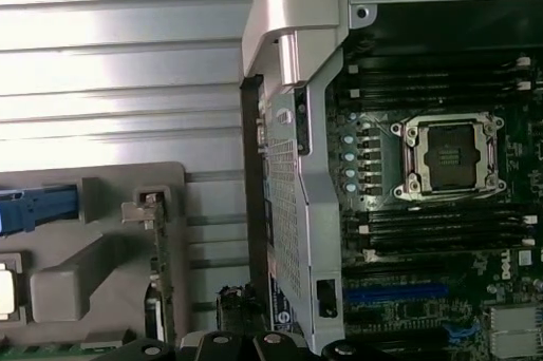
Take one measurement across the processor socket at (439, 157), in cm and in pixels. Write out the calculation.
Physical size ≈ 8.5 cm
Opposite edges: (403, 159), (497, 154)
Size in pixels = √((497 − 403)² + (159 − 154)²) = 94 px
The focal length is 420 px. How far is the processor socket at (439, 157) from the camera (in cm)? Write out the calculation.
Distance = focal length × physical size / size in pixels = 420 × 8.5 / 94 = 38.0 cm
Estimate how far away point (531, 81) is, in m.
0.36
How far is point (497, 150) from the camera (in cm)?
36.1
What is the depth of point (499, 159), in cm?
36.4
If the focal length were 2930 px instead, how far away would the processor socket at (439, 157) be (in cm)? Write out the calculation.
Distance = focal length × physical size / size in pixels = 2930 × 8.5 / 94 = 264.9 cm
